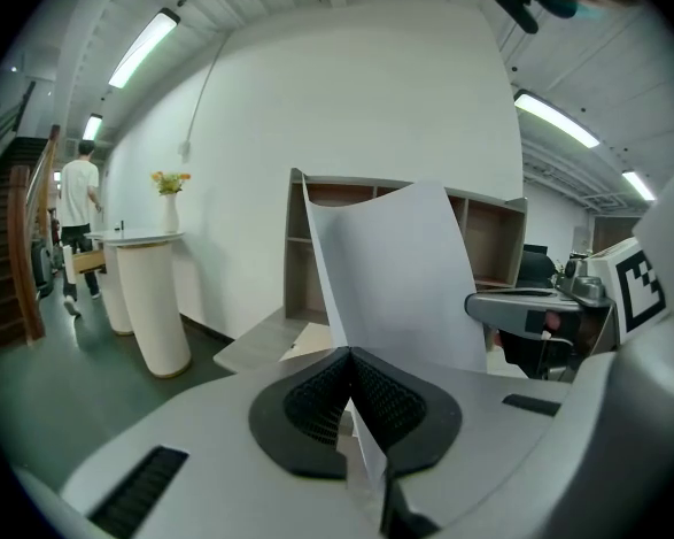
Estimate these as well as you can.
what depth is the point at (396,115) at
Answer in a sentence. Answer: The camera is 22.0 in from the point at (396,115).
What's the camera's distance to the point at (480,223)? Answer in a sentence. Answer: That's 21.9 in.
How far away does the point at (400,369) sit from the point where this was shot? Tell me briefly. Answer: Somewhere near 3.0 in.
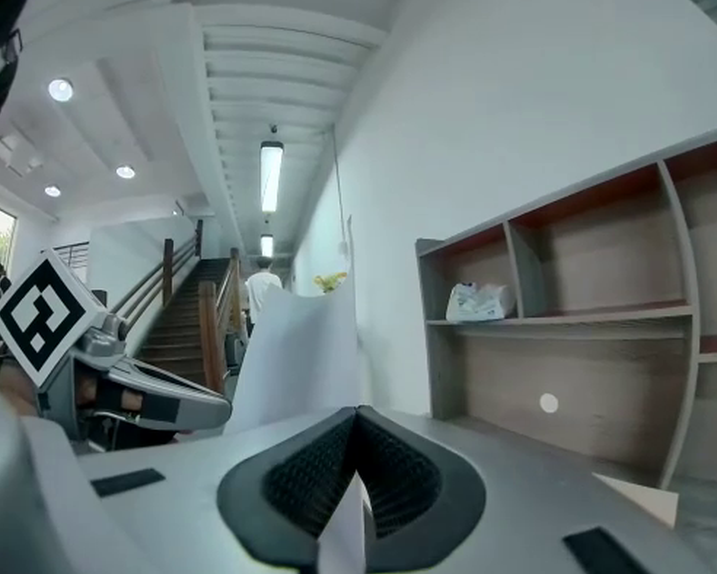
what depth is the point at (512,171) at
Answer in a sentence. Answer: The camera is 19.4 in from the point at (512,171).
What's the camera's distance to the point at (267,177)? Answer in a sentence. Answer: That's 79.5 in.
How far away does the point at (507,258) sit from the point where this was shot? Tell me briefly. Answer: Somewhere near 20.7 in.
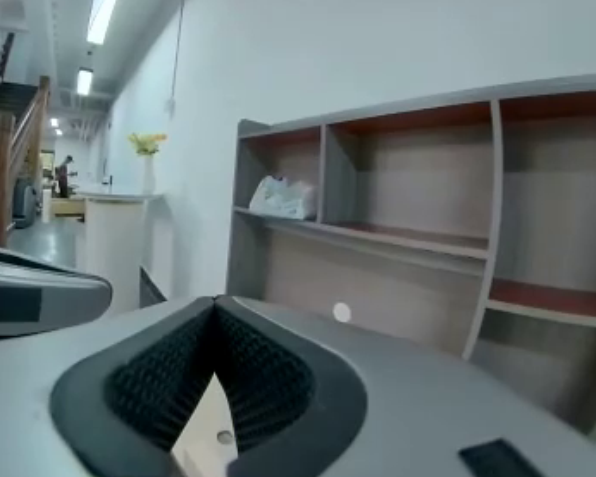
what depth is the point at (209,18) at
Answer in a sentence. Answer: The camera is 40.4 in from the point at (209,18).
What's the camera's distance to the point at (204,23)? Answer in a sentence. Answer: That's 42.0 in.
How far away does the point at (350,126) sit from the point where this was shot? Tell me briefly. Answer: Somewhere near 20.6 in.
